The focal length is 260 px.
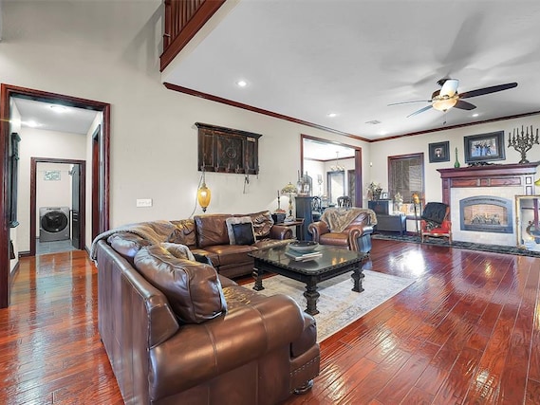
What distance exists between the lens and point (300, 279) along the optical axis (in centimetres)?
267

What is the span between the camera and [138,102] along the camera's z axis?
381cm

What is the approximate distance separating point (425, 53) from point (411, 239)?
474cm

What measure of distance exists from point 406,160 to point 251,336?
773 cm

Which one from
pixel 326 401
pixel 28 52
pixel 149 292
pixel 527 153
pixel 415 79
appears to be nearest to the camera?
pixel 149 292

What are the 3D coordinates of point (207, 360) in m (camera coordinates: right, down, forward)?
(-0.26, 0.66, 1.08)

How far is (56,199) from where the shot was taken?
752 cm

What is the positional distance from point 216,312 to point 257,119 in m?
4.61

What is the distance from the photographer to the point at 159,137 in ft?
13.1

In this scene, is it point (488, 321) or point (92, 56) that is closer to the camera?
point (488, 321)

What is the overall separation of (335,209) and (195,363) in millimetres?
4860

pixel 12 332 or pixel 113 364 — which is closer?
pixel 113 364

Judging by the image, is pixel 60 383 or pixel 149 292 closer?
pixel 149 292

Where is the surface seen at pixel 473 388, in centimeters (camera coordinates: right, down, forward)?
(124, 114, 157)

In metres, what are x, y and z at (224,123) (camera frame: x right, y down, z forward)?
(-0.83, -1.44, 4.74)

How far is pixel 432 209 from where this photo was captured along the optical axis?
6.44 metres

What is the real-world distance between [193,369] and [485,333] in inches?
97.2

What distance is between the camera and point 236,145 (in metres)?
4.88

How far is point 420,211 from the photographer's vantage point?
708cm

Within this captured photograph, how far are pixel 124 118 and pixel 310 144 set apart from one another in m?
5.62

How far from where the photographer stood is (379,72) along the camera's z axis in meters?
3.71

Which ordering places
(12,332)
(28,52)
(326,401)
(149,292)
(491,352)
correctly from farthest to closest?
(28,52) → (12,332) → (491,352) → (326,401) → (149,292)

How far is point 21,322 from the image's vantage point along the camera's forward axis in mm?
2549
